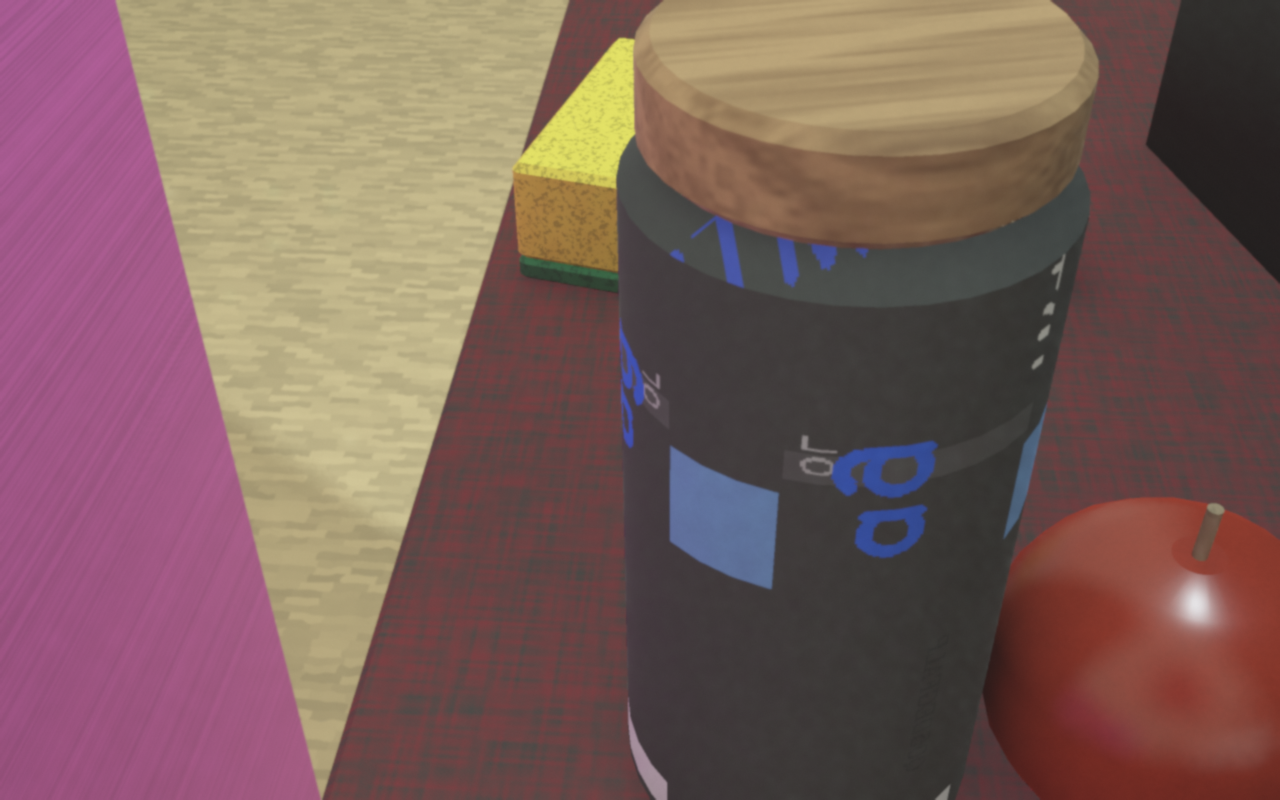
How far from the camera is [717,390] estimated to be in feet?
0.564

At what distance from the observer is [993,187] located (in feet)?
0.502

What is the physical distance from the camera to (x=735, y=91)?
156 mm

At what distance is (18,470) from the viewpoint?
0.520 metres

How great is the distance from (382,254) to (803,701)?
1.862 meters

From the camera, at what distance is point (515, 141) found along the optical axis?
2.269 metres

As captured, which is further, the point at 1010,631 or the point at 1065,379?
the point at 1065,379

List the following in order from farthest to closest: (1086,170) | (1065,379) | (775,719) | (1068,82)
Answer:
(1086,170) > (1065,379) > (775,719) > (1068,82)

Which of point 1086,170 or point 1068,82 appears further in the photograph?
point 1086,170

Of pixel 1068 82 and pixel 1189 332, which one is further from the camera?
pixel 1189 332

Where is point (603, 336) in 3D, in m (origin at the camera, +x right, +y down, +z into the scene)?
(-0.010, -0.017, 0.361)

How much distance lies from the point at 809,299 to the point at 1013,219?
0.083ft

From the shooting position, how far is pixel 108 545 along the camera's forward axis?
1.964ft

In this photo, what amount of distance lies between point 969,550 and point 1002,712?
0.053 m

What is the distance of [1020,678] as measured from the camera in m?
0.223

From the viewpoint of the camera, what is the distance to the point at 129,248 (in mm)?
606

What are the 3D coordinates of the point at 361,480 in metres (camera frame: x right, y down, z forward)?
(-0.328, 0.095, 1.615)

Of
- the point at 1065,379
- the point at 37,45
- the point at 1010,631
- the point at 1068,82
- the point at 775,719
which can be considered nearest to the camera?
the point at 1068,82

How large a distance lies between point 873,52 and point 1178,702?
0.111 m

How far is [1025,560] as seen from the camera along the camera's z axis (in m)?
0.235

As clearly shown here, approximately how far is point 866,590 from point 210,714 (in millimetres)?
615

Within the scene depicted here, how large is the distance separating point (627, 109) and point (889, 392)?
0.778 feet

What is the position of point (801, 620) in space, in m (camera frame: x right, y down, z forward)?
(0.022, 0.031, 0.190)
